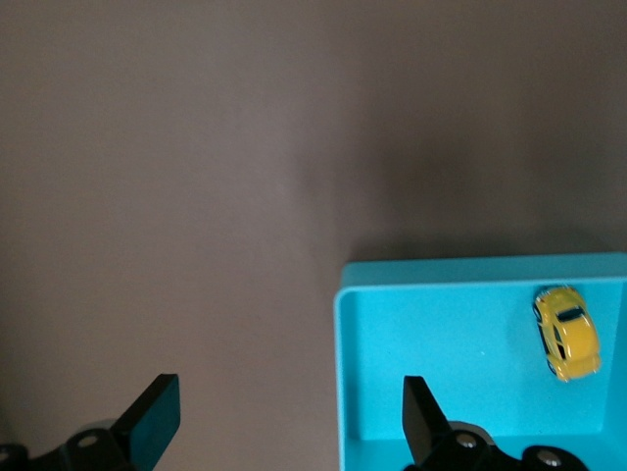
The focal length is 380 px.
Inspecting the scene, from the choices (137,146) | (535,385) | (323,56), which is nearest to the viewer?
(323,56)

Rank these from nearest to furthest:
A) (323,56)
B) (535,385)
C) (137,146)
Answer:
(323,56) → (137,146) → (535,385)

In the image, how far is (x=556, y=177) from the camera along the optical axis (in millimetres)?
373

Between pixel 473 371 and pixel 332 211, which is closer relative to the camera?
pixel 332 211

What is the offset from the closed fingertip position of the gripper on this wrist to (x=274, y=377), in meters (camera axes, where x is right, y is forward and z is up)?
(-0.037, 0.268, -0.095)

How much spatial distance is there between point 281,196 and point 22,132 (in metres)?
0.267

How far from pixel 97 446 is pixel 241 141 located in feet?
1.027

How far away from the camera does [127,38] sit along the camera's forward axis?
355 millimetres

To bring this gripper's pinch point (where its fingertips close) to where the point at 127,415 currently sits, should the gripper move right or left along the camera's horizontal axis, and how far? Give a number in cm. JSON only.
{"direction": "left", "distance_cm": 4.9}

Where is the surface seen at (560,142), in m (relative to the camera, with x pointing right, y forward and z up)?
(0.237, 0.366, 0.094)

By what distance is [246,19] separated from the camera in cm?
34.9

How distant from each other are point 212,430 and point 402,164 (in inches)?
14.78

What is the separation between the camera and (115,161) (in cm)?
38.1

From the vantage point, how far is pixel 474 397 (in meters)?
0.421

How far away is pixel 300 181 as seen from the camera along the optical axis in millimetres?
381

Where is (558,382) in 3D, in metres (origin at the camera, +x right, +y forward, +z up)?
(0.265, 0.411, -0.155)

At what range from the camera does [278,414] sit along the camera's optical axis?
444mm

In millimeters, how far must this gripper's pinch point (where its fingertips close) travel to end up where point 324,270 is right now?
240

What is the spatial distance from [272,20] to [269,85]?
5.7 cm

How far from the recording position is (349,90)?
36.0cm

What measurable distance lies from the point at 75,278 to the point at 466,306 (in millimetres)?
421

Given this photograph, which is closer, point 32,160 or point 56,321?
point 32,160

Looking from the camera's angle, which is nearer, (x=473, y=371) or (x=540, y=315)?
(x=540, y=315)

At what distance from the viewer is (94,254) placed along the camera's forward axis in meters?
0.404

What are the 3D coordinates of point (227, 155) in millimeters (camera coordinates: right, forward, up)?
(-88, 378, 84)

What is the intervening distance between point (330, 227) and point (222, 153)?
13.1 cm

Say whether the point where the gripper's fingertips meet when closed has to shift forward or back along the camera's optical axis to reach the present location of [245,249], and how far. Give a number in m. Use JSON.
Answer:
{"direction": "forward", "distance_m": 0.235}
